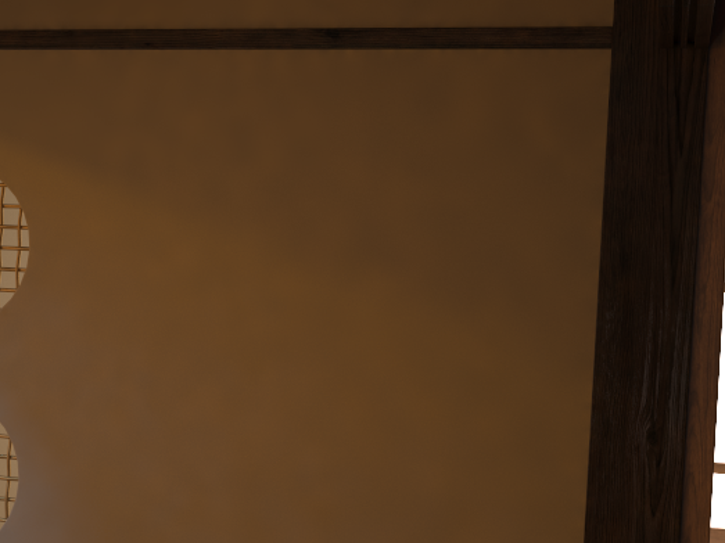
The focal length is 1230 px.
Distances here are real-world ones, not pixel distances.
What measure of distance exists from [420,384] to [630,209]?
63 centimetres

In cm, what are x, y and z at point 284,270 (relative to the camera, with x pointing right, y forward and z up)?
(-19, 298, 0)

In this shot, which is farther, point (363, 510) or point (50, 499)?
point (50, 499)

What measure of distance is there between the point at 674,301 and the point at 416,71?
80cm

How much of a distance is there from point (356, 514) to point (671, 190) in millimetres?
1050

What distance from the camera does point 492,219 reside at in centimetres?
287

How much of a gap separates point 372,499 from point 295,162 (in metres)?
0.83

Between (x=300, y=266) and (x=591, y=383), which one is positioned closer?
(x=591, y=383)

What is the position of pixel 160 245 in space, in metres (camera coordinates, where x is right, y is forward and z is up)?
(-0.50, 3.07, 0.06)

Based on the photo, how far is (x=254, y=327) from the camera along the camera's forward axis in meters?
3.00

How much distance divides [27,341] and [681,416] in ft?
5.36

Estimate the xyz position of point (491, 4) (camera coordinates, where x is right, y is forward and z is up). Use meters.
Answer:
(0.30, 2.89, 0.62)

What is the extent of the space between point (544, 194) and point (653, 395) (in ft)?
1.71

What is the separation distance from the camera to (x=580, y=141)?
283 centimetres

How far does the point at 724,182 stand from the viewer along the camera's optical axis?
2.75 m

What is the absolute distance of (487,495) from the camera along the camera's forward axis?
2842 millimetres

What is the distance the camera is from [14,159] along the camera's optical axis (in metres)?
3.17

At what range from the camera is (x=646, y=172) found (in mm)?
2778

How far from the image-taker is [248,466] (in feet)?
9.80

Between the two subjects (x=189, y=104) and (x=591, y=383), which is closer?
(x=591, y=383)

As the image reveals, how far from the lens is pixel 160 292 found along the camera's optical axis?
3.06m
